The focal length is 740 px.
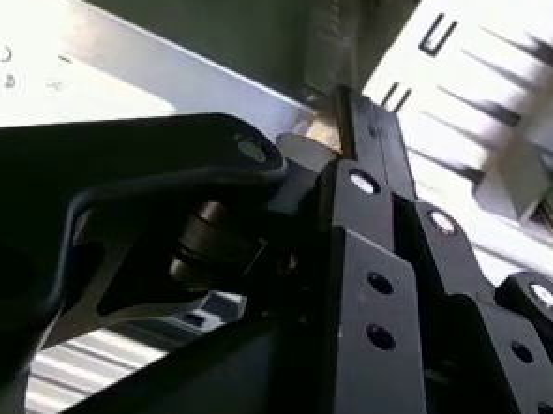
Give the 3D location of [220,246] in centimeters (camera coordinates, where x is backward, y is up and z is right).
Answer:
(-10.9, -0.6, -0.8)

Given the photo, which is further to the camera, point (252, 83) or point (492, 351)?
point (252, 83)

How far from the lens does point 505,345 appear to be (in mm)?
91

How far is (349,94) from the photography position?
0.156 metres

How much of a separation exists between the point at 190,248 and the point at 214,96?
117mm

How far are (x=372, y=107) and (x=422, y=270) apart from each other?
0.054m

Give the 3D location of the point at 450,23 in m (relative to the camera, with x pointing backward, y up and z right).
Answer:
(-0.183, 0.047, 0.044)

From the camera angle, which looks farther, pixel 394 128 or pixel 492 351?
pixel 394 128

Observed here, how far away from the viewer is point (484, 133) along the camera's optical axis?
393mm

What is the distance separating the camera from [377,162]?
0.442 ft

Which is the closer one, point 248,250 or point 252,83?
point 248,250

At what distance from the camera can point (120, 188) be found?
0.091 m

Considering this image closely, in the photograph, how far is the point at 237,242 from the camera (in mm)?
110

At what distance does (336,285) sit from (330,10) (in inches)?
8.72

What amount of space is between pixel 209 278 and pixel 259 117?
0.384 ft

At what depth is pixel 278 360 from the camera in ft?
0.276

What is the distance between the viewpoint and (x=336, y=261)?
0.302 ft

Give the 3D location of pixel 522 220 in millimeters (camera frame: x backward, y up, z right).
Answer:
(-371, -7, 125)

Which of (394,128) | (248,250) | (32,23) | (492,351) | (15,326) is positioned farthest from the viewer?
(32,23)

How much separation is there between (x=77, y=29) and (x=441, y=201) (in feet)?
0.864

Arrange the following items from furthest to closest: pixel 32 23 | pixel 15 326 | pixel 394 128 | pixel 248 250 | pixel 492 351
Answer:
pixel 32 23, pixel 394 128, pixel 248 250, pixel 492 351, pixel 15 326

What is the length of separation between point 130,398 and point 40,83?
168 millimetres

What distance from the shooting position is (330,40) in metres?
0.265
